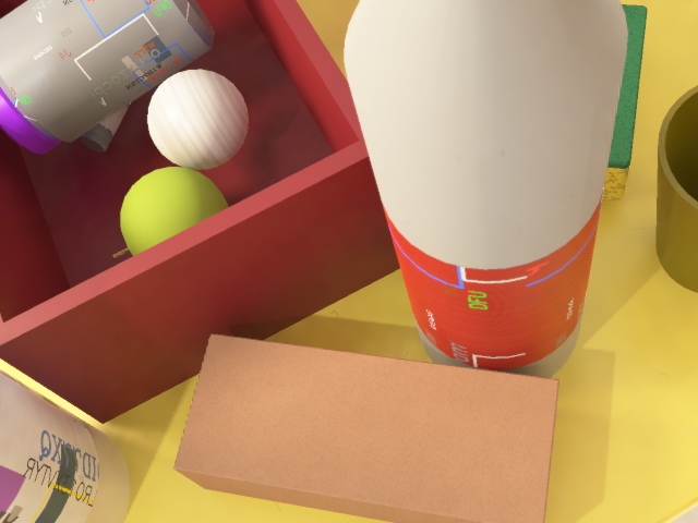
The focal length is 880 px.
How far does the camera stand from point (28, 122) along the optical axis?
19.64 inches

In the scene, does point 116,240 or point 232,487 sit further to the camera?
point 116,240

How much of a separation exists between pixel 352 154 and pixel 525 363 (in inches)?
5.13

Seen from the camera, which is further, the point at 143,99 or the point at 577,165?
the point at 143,99

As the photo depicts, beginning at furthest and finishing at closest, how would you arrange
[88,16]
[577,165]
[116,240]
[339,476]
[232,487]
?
[116,240]
[88,16]
[232,487]
[339,476]
[577,165]

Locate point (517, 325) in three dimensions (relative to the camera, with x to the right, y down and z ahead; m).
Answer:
(0.072, 0.027, 0.376)

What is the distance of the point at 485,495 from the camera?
393 millimetres

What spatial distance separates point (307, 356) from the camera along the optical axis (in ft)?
1.432

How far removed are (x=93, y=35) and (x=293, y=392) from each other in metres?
0.225

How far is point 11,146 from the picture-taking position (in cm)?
56.8

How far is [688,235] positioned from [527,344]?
3.66 inches

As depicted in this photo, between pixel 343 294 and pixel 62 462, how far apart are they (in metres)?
0.176

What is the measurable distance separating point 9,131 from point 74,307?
15.8 centimetres

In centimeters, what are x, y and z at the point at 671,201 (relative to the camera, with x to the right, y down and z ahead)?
(14.7, -2.8, 40.1)

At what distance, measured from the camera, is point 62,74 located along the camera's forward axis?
0.485 metres

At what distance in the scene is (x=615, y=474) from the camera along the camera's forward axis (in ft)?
1.427

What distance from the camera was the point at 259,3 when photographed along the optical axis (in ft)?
1.722

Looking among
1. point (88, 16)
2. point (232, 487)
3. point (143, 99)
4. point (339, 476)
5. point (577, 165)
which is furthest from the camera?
point (143, 99)

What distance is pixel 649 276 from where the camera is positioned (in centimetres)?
47.6

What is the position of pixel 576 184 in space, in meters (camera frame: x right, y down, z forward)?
(0.075, -0.025, 0.289)

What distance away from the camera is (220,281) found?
0.428 m

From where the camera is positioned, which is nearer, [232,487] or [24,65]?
[232,487]
